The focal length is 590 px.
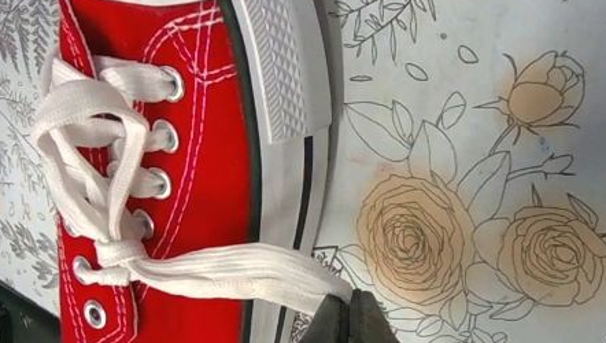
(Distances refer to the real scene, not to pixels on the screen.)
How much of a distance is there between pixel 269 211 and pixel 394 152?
39 millimetres

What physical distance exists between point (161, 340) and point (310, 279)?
70 millimetres

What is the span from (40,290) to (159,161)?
23.1 cm

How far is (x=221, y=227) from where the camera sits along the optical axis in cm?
17.5

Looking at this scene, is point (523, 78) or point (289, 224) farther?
point (289, 224)

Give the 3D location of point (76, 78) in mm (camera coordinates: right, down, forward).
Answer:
(-65, -26, 179)

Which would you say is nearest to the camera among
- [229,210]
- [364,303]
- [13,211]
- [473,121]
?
[364,303]

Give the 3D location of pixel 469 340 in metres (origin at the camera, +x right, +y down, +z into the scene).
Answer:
(0.047, 0.048, 0.161)

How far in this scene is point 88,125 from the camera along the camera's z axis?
0.596ft

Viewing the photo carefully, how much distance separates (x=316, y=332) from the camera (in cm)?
10.9

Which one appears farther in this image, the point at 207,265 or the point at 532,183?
the point at 207,265

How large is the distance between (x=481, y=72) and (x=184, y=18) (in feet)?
0.253

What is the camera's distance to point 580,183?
133 millimetres

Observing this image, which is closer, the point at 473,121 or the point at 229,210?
the point at 473,121

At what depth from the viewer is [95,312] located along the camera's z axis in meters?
0.198

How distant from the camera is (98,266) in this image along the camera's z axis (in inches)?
7.54

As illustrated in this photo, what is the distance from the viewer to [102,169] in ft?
0.609

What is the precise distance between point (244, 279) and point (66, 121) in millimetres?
70

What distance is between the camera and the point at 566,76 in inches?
5.20

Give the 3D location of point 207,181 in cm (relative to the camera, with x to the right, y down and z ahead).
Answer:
(-2.7, 0.3, 17.1)

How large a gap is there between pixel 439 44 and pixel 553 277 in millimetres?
66

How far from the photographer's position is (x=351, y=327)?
0.379ft

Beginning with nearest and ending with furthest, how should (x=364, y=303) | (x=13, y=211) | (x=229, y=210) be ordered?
(x=364, y=303), (x=229, y=210), (x=13, y=211)
